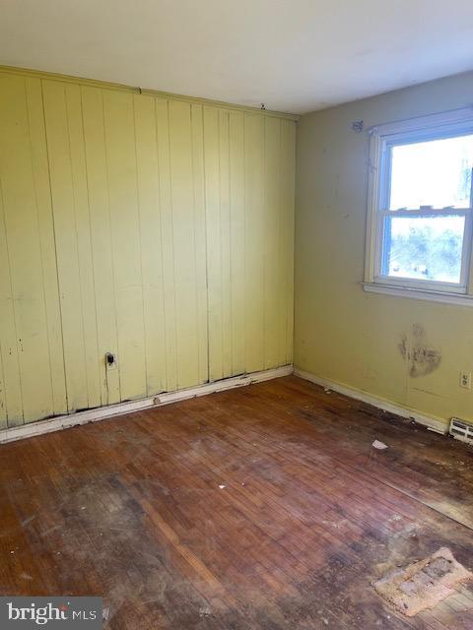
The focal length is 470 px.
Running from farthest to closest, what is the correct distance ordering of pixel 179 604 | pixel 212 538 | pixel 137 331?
pixel 137 331
pixel 212 538
pixel 179 604

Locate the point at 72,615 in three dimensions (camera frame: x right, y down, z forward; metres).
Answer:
(-0.63, 1.15, 1.78)

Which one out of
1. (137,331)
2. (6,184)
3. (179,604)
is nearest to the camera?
(179,604)

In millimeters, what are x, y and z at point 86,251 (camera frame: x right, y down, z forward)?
(-1070, -453, 3322)

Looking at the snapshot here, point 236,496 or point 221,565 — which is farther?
point 236,496

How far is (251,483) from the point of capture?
2.69 metres

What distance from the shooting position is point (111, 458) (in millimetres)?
2982

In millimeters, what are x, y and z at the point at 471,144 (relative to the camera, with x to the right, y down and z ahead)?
(1518, -1104, 3014)

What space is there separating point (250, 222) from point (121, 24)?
2.10 m

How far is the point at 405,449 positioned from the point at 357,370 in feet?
3.24

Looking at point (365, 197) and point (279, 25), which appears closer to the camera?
point (279, 25)

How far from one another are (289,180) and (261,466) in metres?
2.62

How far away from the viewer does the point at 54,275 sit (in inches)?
127

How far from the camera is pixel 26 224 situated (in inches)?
121

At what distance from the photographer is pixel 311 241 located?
4254 millimetres

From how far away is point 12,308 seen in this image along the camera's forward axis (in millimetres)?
3098

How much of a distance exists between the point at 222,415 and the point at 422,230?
2.04 m

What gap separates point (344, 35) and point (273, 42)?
1.20 ft

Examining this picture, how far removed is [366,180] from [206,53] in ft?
5.40

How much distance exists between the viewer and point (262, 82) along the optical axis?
10.4ft

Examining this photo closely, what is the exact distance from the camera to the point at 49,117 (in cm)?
305

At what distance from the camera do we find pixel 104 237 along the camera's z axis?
3383mm

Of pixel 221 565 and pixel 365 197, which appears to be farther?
pixel 365 197
